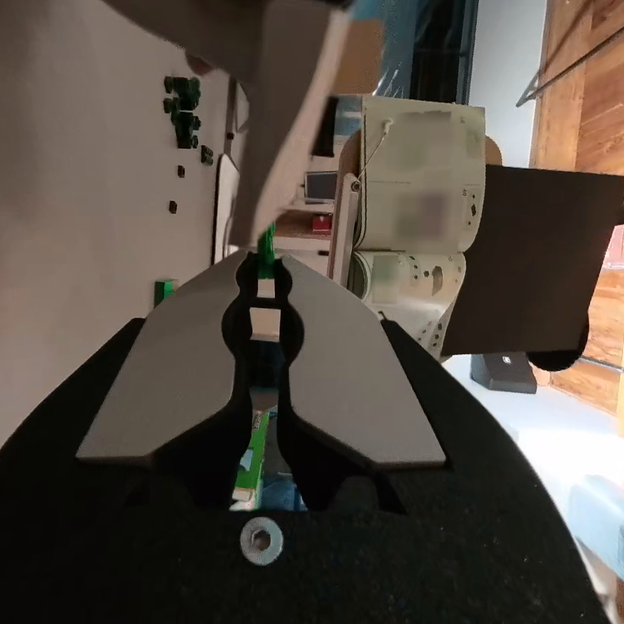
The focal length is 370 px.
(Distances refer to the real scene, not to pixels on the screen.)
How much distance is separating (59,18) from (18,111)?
4.7 cm

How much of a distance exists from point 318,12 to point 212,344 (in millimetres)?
70

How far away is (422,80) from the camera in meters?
3.98

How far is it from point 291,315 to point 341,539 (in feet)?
0.18

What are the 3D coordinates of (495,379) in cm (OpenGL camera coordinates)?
(165.2, -61.1, -376.0)

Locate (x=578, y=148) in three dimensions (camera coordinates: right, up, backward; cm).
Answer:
(252.7, 160.9, -385.9)

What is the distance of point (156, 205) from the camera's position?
24.0 centimetres

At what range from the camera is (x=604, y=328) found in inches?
140.34

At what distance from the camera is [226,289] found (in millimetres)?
103

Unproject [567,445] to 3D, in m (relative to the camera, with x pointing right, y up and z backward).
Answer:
(1.727, -0.912, -2.908)

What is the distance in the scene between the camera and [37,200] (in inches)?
4.78

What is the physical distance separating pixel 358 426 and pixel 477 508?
0.02m

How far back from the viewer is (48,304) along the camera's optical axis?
135 mm

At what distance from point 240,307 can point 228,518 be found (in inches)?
2.19

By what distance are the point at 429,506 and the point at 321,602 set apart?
2.3 cm

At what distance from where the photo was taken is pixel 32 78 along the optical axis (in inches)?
4.39

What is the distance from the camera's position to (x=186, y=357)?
0.266ft

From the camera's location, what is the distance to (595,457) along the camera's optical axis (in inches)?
115.11
